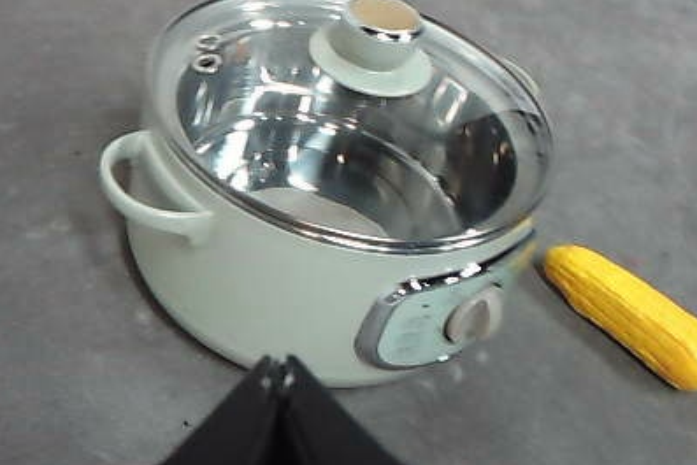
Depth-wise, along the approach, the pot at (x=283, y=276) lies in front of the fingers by 24.8 cm.
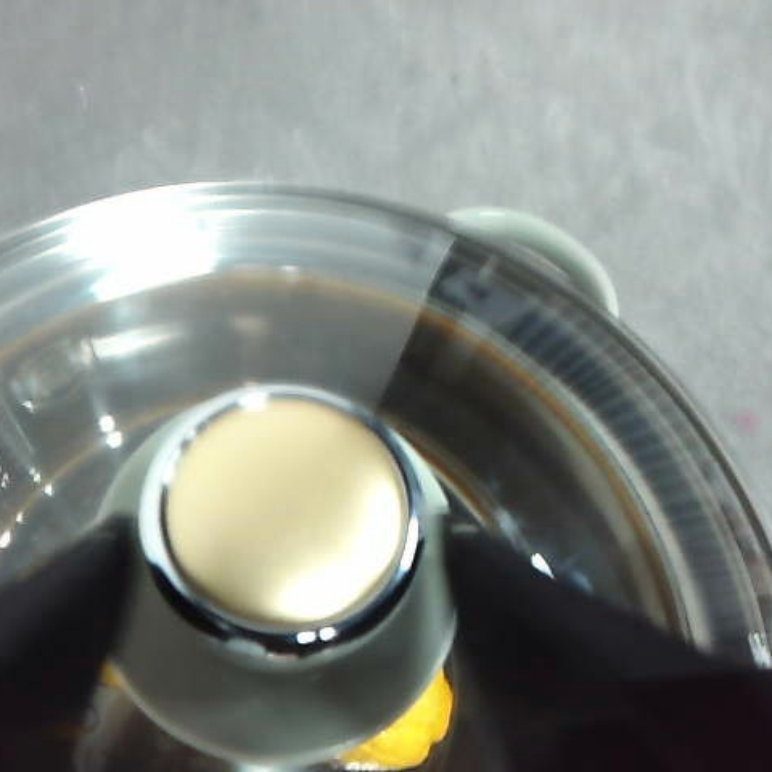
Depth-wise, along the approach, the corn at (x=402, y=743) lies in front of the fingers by 4.6 cm.
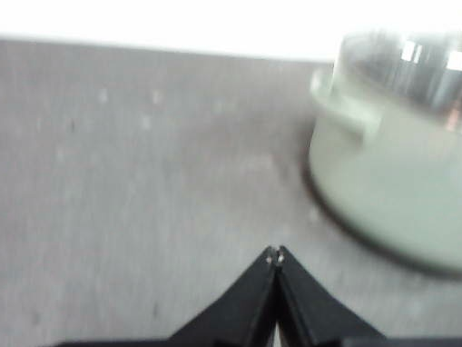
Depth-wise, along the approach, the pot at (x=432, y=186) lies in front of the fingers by 16.8 cm.
